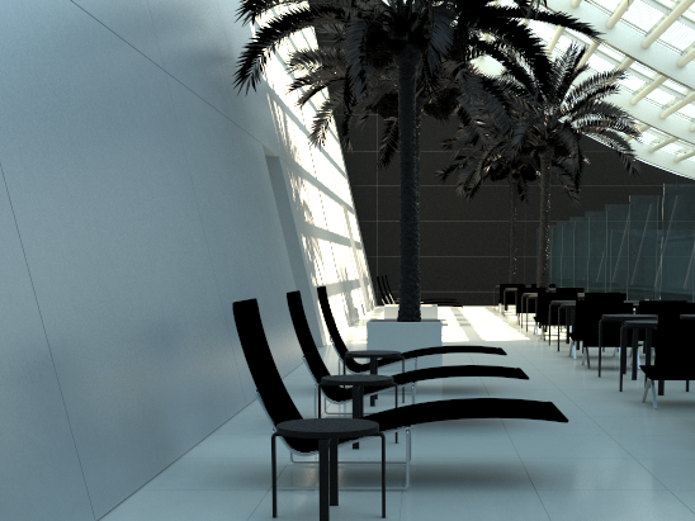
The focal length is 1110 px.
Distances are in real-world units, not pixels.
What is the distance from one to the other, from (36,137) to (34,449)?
81.1 inches

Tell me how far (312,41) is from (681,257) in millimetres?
22150

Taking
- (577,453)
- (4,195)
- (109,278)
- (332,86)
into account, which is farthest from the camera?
(332,86)

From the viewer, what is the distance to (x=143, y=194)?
8864mm

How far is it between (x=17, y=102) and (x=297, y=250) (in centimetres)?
1273

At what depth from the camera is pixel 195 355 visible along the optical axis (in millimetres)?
9241

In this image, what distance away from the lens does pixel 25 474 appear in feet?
16.9

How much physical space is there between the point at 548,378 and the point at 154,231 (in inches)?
248

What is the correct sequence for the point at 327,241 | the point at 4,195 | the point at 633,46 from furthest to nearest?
1. the point at 633,46
2. the point at 327,241
3. the point at 4,195

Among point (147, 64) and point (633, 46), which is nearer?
point (147, 64)

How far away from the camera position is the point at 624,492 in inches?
257

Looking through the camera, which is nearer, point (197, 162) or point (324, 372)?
point (324, 372)

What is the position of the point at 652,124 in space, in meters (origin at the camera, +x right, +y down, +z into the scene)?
(8.93, -3.94, 32.70)

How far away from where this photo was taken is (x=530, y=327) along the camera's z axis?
82.2 feet

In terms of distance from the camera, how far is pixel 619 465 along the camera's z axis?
7.42 m

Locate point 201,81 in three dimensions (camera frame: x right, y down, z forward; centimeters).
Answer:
(-163, -197, 1293)

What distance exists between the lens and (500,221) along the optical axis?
39543 millimetres

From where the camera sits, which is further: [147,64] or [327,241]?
[327,241]

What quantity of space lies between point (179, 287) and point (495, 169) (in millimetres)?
27636

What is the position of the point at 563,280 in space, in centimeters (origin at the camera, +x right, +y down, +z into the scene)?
(613, 57, 3126)

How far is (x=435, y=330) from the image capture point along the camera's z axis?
573 inches

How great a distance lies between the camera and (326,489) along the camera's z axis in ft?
18.5

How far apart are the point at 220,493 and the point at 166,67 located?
560 cm
